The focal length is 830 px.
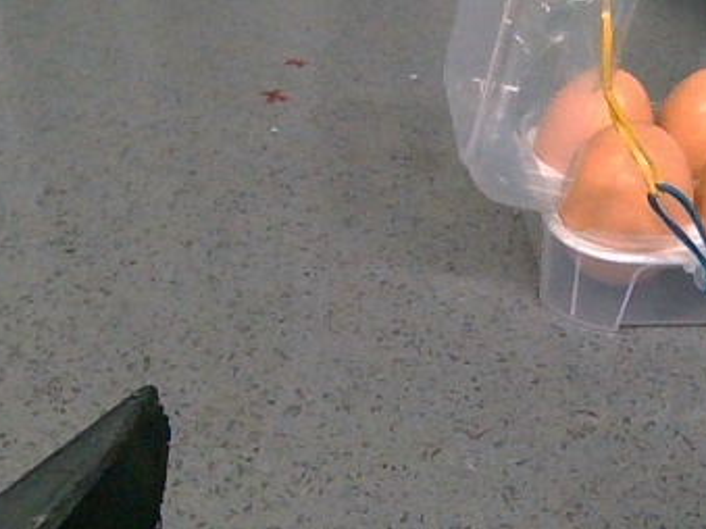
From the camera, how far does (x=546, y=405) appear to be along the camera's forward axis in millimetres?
239

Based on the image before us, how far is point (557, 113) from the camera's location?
0.899ft

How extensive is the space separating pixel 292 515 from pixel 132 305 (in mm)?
103

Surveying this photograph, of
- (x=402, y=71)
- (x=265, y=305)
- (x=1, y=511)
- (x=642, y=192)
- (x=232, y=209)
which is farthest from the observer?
(x=402, y=71)

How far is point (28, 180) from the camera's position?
349mm

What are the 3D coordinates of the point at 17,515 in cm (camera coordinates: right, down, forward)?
(-3.0, 2.3, 7.9)

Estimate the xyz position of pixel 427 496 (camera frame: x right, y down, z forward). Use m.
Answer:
(0.019, 0.059, 0.213)

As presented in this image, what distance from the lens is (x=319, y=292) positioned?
0.28 meters

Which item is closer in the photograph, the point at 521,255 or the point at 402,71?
the point at 521,255

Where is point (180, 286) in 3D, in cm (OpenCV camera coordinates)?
(-5.8, 0.7, 28.8)

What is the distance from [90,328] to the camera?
0.27 meters

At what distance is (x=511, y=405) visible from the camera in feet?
0.79

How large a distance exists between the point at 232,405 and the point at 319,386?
0.084 feet

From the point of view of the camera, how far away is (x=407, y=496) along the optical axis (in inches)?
8.39

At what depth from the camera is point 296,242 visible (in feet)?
1.02

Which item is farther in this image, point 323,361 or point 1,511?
point 323,361

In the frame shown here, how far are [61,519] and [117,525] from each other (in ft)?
0.04

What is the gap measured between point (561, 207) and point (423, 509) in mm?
106

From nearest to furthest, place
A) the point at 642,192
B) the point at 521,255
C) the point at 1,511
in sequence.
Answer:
the point at 1,511 → the point at 642,192 → the point at 521,255

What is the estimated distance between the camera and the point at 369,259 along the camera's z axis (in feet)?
0.99

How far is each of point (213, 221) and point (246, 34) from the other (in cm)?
21.3

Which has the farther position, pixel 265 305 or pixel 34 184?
pixel 34 184

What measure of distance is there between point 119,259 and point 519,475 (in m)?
0.16
